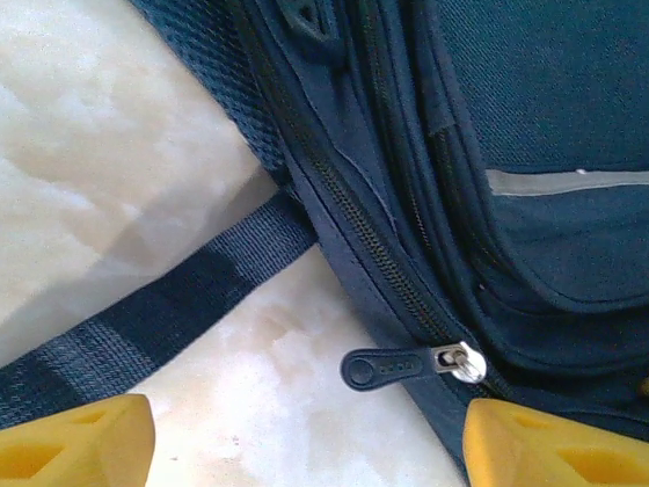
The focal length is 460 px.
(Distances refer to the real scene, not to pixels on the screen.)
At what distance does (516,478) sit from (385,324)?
0.087 meters

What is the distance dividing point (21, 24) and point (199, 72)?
56 millimetres

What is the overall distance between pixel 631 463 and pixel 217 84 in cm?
15.3

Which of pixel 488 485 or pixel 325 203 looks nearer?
pixel 488 485

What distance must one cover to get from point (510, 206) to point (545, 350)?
2.21 inches

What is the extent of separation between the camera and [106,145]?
146mm

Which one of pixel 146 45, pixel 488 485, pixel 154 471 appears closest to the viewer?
pixel 488 485

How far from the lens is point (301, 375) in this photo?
172 mm

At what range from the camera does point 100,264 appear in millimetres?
139

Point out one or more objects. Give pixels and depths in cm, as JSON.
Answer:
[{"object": "dark strap", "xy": [116, 331], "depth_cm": 13.6}]

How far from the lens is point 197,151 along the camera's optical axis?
164 mm

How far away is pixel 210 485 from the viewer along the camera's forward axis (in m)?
0.146

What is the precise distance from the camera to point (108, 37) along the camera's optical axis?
15.3 cm

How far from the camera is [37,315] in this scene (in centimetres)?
12.7

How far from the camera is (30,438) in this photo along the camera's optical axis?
0.228 ft

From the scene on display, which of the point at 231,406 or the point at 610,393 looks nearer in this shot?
the point at 231,406

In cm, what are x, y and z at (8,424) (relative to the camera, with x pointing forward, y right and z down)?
(11.5, -8.4, 4.8)

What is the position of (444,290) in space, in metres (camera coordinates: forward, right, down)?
(0.153, 0.040, 0.016)
